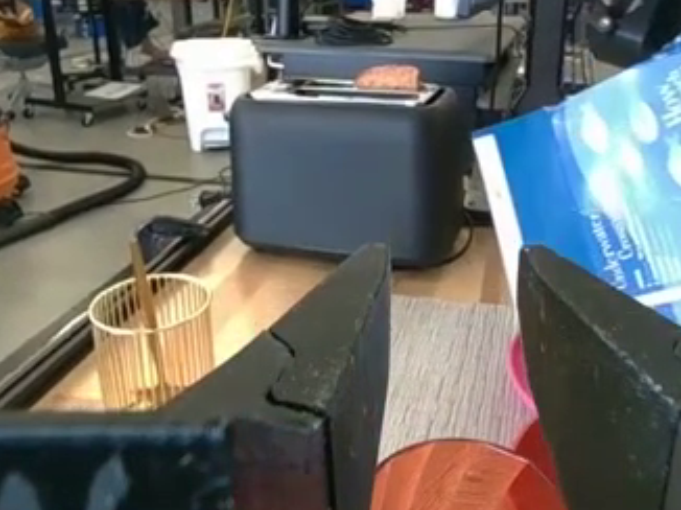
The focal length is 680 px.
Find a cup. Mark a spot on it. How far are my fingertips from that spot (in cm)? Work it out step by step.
Where the fingertips would meet: pixel (457, 274), depth ≈ 11.0 cm
Cup: pixel (153, 360), depth ≈ 44.3 cm
Forward = object depth − fingertip depth = 44.3 − 11.0 = 33.3 cm
Right of the fingertips ≈ -16.8 cm
Down from the fingertips ≈ 11.5 cm
Total distance = √(forward² + right² + down²) = √(33.3² + (-16.8)² + 11.5²) = 39.0 cm
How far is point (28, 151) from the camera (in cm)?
369.7
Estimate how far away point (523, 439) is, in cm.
38.1
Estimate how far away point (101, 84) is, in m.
4.81
